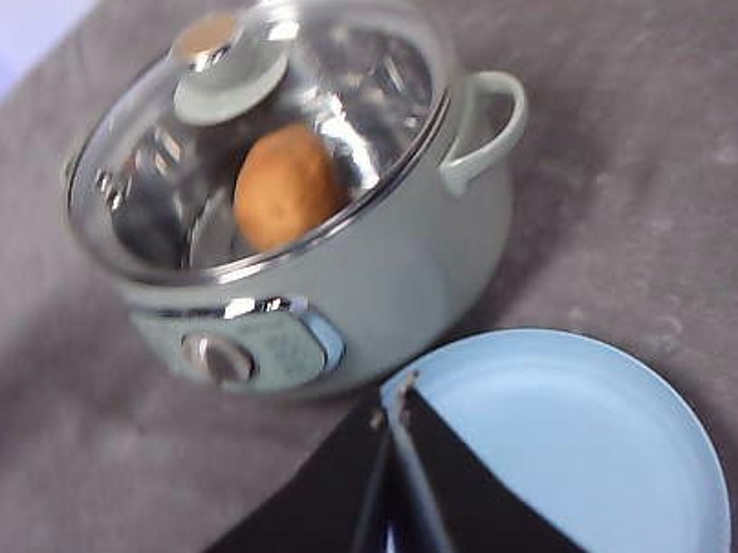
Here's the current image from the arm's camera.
Check the distance from my fingertips to the plate at (579,445).

30.8 centimeters

